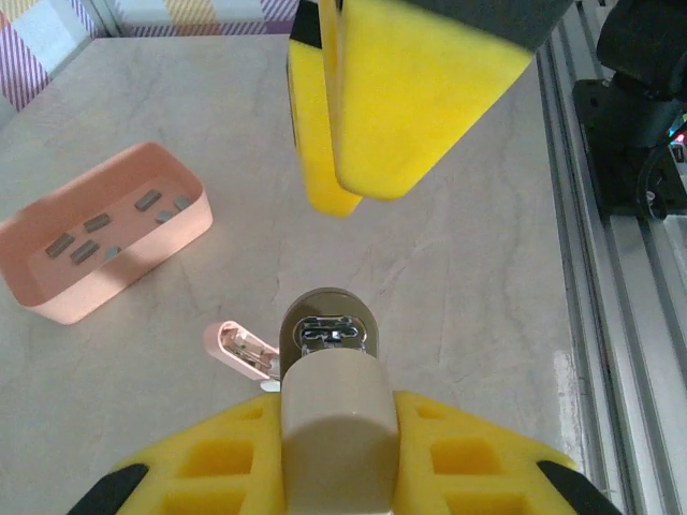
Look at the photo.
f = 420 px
1. the depth at the bench at <450, 279>? No need to be exact.
About 35 cm.
2. For point <451, 465> and point <105, 353>, whose distance to the camera is larger?
Looks like point <105, 353>.
3. Estimate depth: point <361, 319>. No need to be exact.
11 cm from the camera.
4. Estimate the true distance between point <303, 210> and the bench at <450, 279>. No need to be exact.
About 16 cm.
5. Is point <303, 210> farther from the camera than point <365, 105>, or is it the other way around?
point <303, 210>
6. Point <69, 330> closer than 20 cm to the lens? Yes or no?
no
